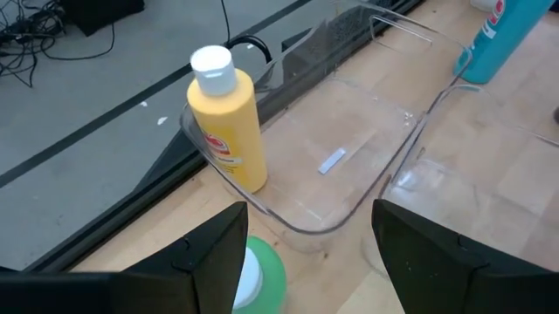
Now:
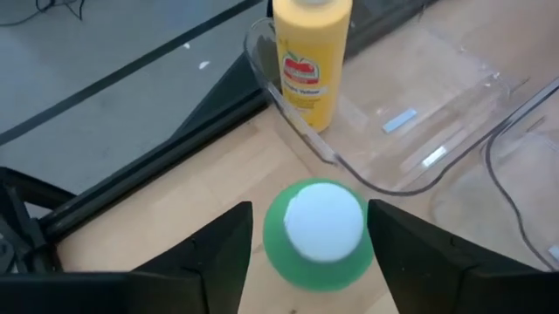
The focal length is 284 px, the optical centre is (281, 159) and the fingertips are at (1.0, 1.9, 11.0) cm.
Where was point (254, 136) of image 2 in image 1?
[199, 190]
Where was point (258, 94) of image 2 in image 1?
[199, 154]
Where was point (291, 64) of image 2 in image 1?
[209, 140]
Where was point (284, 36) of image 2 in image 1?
[200, 119]
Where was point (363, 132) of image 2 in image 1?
[298, 179]
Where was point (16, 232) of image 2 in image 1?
out of view
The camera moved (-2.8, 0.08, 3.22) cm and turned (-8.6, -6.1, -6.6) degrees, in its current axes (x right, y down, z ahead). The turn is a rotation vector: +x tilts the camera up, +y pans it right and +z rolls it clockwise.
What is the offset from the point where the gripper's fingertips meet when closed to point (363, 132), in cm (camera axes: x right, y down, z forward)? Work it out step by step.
Match in image 1: (298, 179)
Lens distortion: small
With the camera's turn undone = (298, 179) rotated by (8.6, 6.1, 6.6) degrees = (329, 140)
Shift in x = 329 - 363 = -34 px
Pixels from centre = 329 - 281 = 48 px
Depth = (focal length × move right - pixels from centre × move ahead) / shift = (284 × (-2.8) - 48 × 3.22) / (-34) = (-795.2 - 154.56) / (-34) = -949.76 / (-34) = 27.9 cm
Right of the camera = (x - centre x) × depth / focal length = (363 - 281) × 27.9 / 284 = 8.1 cm
Down from the camera = (y - centre y) × depth / focal length = (132 - 159) × 27.9 / 284 = -2.7 cm
From the fingertips = (right, down, depth) - fingertips = (8.1, -2.7, 27.9) - (1.0, 1.9, 11.0) = (7.1, -4.6, 16.9) cm
Is that point where the fingertips would close? no
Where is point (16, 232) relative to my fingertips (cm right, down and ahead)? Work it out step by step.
Match in image 1: out of view, so can't triangulate
Depth by eye ≈ 23.3 cm
Right of the camera ≈ -22.1 cm
Down from the camera ≈ 6.1 cm
From the fingertips = (right, down, depth) - fingertips = (-22.1, 6.1, 23.3) - (1.0, 1.9, 11.0) = (-23.1, 4.2, 12.3) cm
Is that point where the fingertips would close? no
